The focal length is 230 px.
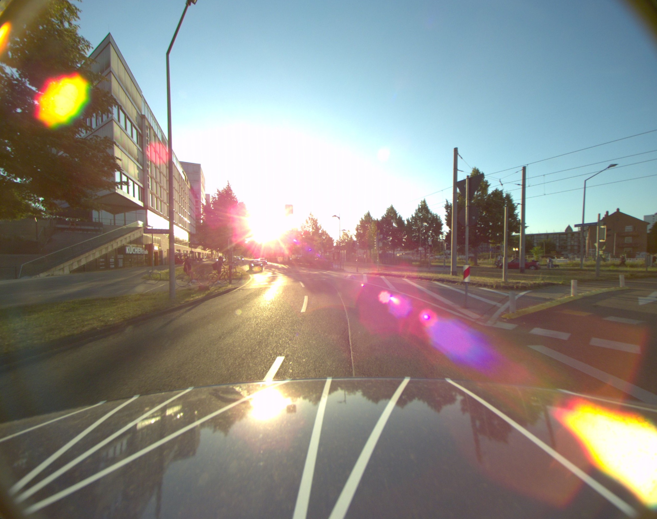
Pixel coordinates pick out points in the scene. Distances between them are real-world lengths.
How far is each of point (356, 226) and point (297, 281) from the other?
49.8m

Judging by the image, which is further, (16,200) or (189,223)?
(189,223)

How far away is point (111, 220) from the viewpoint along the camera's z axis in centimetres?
3432

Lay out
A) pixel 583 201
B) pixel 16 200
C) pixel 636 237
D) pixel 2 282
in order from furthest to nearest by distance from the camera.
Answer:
1. pixel 636 237
2. pixel 583 201
3. pixel 2 282
4. pixel 16 200

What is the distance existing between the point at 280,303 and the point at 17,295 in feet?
43.2

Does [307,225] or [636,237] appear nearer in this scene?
[307,225]

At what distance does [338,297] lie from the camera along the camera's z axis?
10.0 metres

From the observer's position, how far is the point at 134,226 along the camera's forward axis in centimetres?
3580

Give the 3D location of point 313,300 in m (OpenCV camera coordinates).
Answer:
(-0.64, 1.51, 9.08)

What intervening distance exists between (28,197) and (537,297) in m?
18.4

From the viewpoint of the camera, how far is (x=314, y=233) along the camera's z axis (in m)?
37.0

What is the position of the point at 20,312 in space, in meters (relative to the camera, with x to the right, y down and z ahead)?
(-10.29, 1.67, 7.67)

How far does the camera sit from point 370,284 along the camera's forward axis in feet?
44.9

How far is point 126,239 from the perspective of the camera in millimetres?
31760

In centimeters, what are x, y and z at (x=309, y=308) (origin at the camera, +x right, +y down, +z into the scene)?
(-68, 157, 779)

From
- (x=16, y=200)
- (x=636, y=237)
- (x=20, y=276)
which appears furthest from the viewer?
(x=636, y=237)

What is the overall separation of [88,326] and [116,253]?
3148 centimetres

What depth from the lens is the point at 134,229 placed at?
34.6m

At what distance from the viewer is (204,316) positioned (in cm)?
710

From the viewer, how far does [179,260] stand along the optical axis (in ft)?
185

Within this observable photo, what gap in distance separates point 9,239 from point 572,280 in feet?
144

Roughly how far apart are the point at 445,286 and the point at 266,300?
9.06 meters

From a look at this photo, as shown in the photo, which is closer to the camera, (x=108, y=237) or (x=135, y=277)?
(x=135, y=277)
